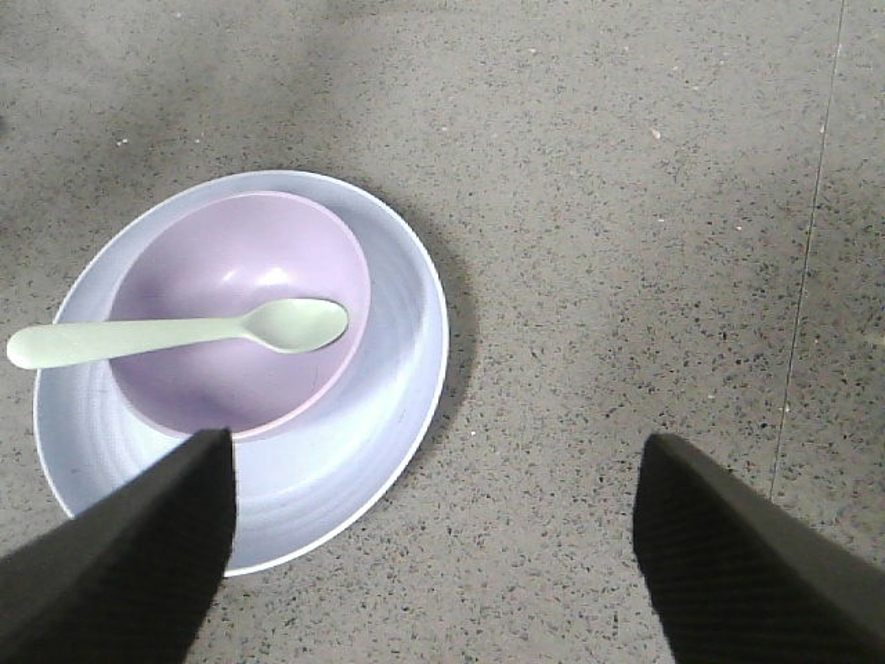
How far off are the gripper fingertips from the spoon?
[A] 1.177 m
[B] 0.271 m
[C] 0.565 m
=> [B]
Question for the scene: gripper goes 0.3 m ahead in its facing direction — is the plate still beyond it?
[A] No
[B] Yes
=> [A]
Give the along-axis distance from the fingertip plane to the bowl at [246, 249].
[A] 1.288 m
[B] 2.725 m
[C] 0.288 m
[D] 0.609 m
=> [C]
